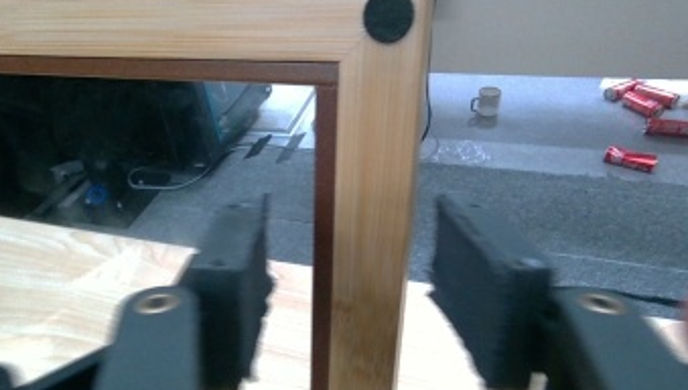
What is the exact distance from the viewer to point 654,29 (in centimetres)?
122.3

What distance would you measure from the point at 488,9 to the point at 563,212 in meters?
0.643

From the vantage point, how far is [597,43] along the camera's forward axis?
1277 millimetres

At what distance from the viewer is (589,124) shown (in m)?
1.733

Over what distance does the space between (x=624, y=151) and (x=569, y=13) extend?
577 millimetres

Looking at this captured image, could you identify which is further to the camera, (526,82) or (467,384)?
(526,82)

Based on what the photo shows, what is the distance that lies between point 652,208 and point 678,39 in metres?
0.474

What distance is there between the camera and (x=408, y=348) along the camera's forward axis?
0.335 meters

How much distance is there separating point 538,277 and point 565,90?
2126 millimetres

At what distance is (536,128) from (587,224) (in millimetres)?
528

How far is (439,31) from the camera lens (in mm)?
1357

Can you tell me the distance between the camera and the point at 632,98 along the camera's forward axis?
1781 mm

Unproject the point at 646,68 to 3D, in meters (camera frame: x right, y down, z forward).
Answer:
(0.846, -0.356, 1.292)

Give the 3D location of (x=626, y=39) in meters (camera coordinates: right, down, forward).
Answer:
(0.767, -0.424, 1.253)

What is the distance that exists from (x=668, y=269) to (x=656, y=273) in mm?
38

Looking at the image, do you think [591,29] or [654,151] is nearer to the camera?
[591,29]

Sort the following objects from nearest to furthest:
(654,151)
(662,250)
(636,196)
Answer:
(662,250)
(636,196)
(654,151)

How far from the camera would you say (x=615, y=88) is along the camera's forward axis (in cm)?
186.0

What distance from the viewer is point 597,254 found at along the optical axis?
124.4cm

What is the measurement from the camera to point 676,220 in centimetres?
132.3

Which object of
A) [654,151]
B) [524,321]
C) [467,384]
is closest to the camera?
[524,321]

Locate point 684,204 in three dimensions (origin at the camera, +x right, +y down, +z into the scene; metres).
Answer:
(1.009, 0.028, 1.368)
